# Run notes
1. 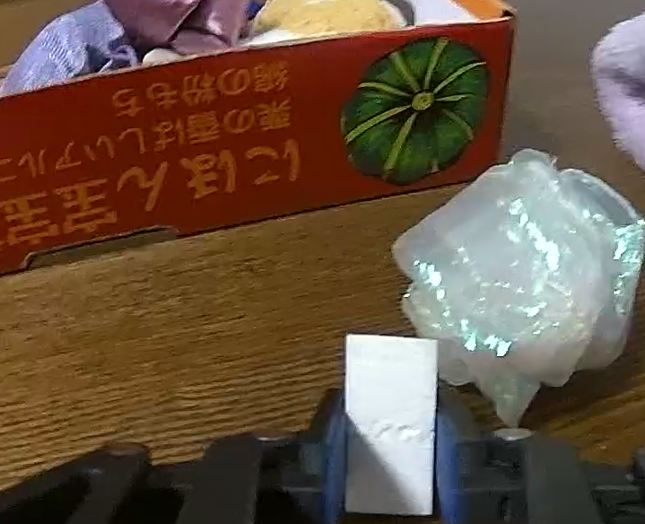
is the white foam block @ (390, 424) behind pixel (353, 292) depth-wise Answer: no
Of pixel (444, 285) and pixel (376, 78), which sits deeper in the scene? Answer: pixel (376, 78)
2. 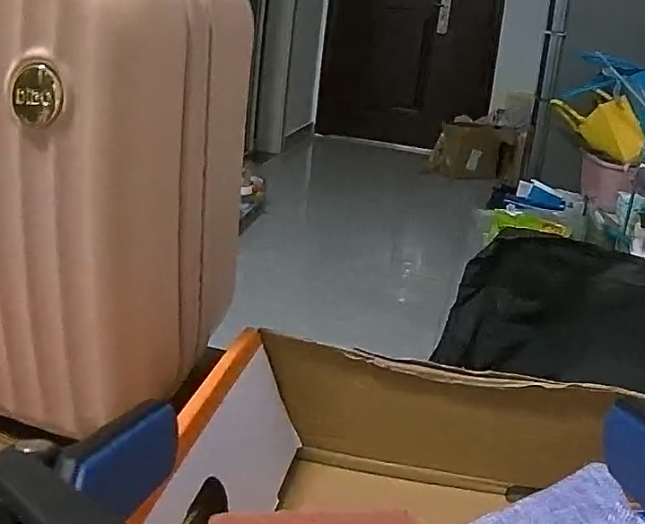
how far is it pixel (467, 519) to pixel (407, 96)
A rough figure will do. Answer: about 4338 millimetres
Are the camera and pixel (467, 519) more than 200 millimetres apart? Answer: yes
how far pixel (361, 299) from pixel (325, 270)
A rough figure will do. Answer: about 252 millimetres
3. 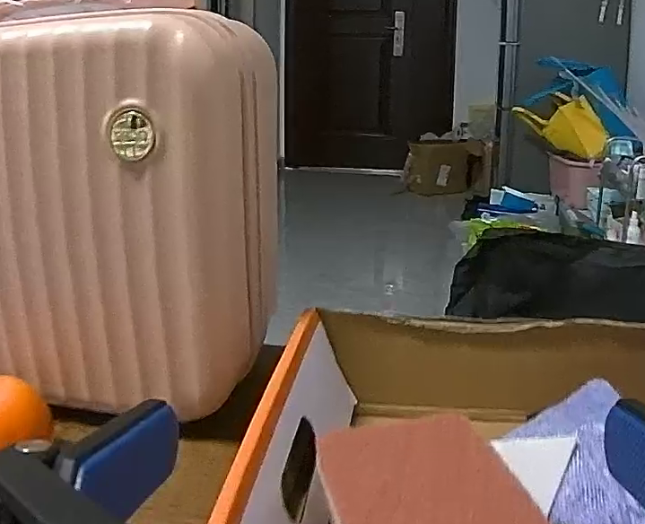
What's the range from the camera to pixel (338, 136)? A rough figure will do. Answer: about 4643 millimetres
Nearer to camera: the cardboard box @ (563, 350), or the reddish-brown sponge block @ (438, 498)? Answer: the reddish-brown sponge block
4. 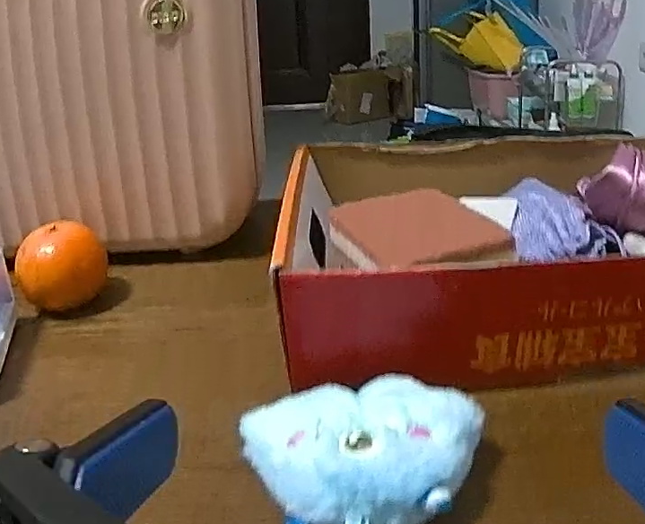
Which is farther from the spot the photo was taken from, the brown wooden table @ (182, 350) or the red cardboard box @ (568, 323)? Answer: the brown wooden table
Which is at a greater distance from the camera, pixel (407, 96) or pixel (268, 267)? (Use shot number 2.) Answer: pixel (407, 96)
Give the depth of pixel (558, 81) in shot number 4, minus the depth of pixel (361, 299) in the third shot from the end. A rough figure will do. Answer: -458 millimetres
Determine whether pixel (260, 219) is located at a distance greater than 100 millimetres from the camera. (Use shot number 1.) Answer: yes
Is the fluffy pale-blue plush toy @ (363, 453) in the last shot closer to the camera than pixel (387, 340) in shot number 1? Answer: no
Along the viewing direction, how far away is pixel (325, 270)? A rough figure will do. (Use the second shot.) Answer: about 2524 millimetres
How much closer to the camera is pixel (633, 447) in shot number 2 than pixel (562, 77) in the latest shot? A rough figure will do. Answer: 1735 millimetres
